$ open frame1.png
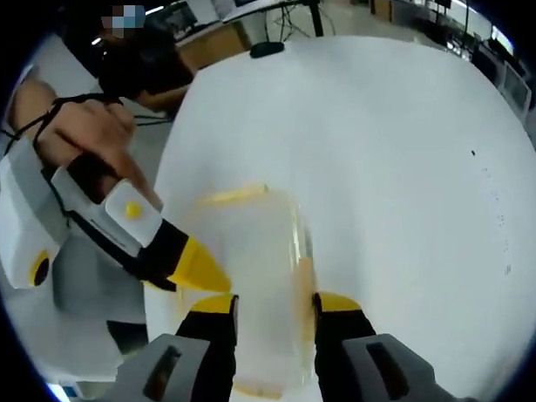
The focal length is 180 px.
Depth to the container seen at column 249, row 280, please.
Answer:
19.6 cm.
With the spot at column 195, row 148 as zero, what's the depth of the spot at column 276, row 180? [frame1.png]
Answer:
-7.1 cm.
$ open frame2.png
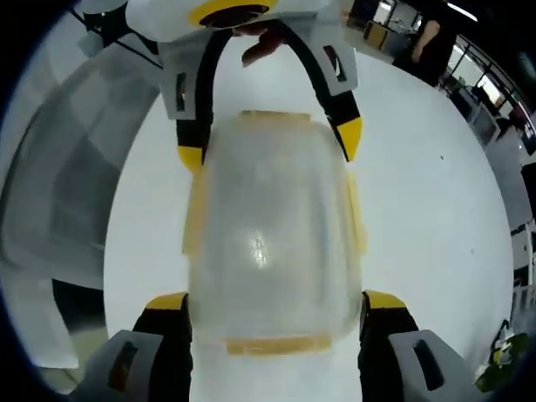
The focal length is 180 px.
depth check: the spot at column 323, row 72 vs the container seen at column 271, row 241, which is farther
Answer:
The container seen at column 271, row 241.
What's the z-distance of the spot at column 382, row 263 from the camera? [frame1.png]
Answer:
16.3 cm.
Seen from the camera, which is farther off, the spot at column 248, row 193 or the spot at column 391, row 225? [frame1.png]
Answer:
The spot at column 248, row 193.
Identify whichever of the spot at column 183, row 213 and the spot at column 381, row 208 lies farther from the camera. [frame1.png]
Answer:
The spot at column 183, row 213.
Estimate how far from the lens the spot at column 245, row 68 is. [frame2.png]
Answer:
30.8 cm.
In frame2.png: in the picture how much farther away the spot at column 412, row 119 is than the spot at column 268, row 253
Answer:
17.2 cm.
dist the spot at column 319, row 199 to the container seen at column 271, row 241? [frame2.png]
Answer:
5.1 cm.
